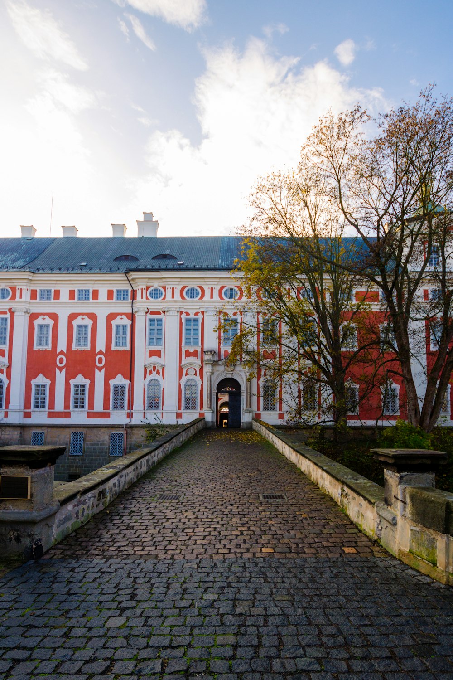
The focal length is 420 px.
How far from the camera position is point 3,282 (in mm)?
29375

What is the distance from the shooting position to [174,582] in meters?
3.91

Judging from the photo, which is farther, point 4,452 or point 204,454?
point 204,454

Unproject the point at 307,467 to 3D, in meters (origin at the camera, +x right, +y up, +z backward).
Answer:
(1.78, -2.80, -9.34)

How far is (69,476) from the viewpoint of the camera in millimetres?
26703

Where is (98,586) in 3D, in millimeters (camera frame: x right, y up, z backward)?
(-1150, -2209, -3789)

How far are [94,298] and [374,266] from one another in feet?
72.1

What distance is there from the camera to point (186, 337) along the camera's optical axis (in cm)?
2861

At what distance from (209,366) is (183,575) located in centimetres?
2381

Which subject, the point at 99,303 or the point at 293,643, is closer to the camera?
the point at 293,643

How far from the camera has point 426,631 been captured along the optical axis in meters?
3.07

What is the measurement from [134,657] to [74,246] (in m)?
34.1

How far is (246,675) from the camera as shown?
2580mm

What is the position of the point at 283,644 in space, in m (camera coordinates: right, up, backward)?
(0.39, -2.08, -2.89)

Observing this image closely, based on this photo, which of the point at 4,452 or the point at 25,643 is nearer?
the point at 25,643

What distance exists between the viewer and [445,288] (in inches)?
490

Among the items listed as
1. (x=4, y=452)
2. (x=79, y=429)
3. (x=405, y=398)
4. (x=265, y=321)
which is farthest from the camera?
(x=79, y=429)

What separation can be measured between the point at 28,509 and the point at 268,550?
2.62m

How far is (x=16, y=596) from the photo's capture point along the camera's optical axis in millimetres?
3541

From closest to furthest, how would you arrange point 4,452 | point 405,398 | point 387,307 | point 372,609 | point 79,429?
point 372,609
point 4,452
point 387,307
point 405,398
point 79,429

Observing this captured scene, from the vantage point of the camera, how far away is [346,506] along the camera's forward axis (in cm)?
621

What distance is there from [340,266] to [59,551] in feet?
32.7

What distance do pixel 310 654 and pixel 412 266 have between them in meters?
22.8
